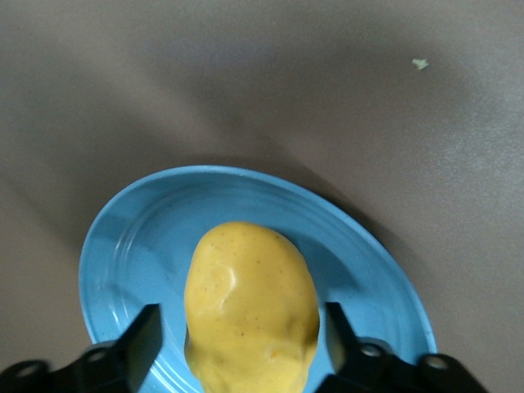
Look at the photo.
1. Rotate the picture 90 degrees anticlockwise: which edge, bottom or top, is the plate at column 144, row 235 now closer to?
bottom
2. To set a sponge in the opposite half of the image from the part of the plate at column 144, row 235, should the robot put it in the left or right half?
right
